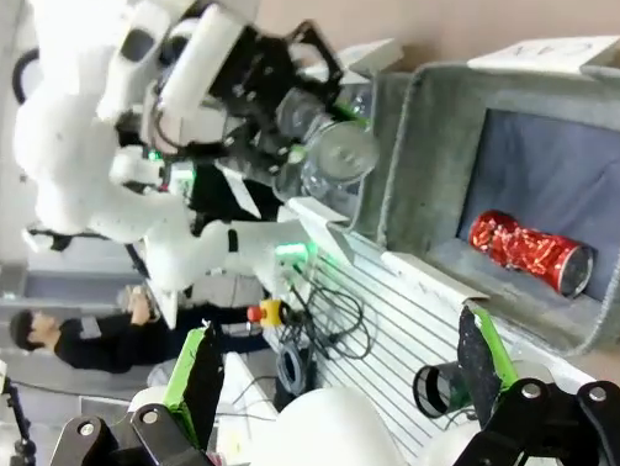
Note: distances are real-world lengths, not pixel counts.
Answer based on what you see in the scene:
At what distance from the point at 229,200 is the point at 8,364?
2806mm

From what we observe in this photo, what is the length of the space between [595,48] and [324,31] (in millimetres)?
623

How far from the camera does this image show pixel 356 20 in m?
0.74

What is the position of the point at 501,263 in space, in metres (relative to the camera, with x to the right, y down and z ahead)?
(0.193, 0.031, 0.427)

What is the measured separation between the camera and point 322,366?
41.36 inches

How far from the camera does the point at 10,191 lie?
459.9cm

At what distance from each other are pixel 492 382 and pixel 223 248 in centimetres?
98.0

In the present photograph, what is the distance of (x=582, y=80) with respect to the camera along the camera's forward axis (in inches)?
13.02

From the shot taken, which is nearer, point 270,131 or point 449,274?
point 270,131

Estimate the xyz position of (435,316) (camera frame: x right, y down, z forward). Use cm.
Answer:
(21.7, 14.5, 75.2)

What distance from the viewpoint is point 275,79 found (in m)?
0.37

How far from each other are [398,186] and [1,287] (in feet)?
17.72

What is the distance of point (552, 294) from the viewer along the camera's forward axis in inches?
15.26

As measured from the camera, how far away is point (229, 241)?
106.6 centimetres

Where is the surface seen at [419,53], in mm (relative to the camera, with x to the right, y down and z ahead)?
(157, -259, 601)

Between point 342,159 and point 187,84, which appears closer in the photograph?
point 187,84

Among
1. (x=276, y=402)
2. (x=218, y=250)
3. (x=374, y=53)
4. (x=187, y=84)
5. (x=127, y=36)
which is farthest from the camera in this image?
(x=276, y=402)

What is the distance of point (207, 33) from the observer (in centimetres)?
26.6

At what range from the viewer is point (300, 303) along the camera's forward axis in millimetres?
1132

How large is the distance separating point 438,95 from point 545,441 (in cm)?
46.4

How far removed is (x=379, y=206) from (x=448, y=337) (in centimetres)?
29.5

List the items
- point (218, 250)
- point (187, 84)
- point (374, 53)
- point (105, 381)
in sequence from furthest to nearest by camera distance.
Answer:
point (105, 381) > point (218, 250) > point (374, 53) > point (187, 84)

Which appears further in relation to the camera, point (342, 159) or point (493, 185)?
point (493, 185)
